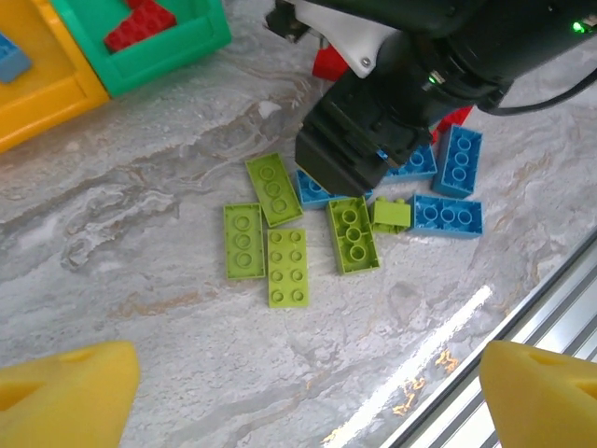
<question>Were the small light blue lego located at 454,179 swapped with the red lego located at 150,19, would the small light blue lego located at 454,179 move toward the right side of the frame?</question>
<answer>no</answer>
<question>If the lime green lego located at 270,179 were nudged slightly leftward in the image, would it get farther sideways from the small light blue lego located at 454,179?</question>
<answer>yes</answer>
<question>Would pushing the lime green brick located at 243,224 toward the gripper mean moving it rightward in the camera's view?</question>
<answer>yes</answer>
